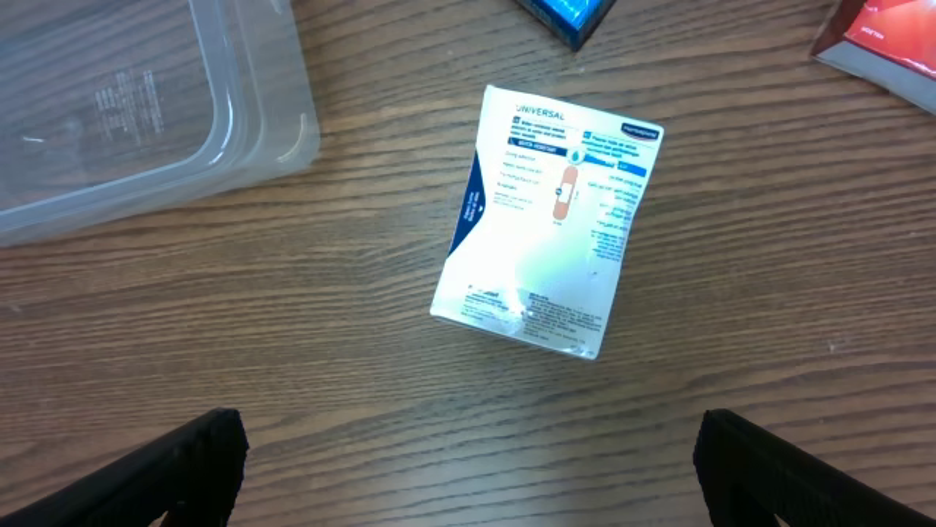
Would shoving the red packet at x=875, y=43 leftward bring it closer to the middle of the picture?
yes
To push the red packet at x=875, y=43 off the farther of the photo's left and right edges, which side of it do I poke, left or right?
right
